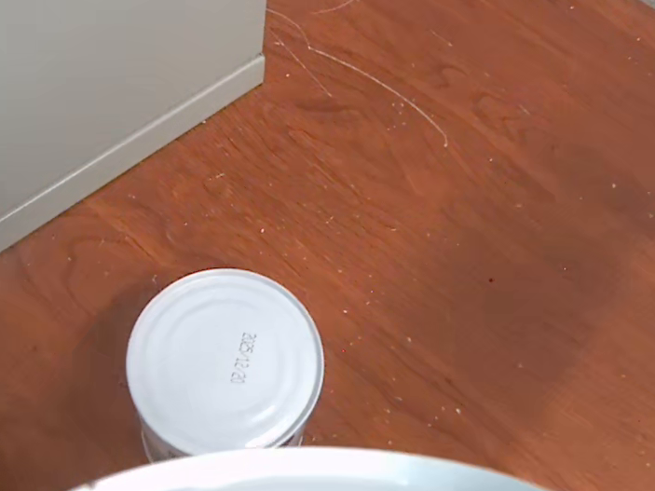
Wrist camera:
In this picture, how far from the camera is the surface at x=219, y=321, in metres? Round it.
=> 0.25 m.
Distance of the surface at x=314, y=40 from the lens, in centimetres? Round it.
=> 44 cm.
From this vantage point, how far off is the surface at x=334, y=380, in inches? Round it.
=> 12 in.
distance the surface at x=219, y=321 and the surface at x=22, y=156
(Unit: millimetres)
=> 128 mm.
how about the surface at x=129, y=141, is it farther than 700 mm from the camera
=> No.
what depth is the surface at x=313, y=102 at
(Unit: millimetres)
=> 411 mm.
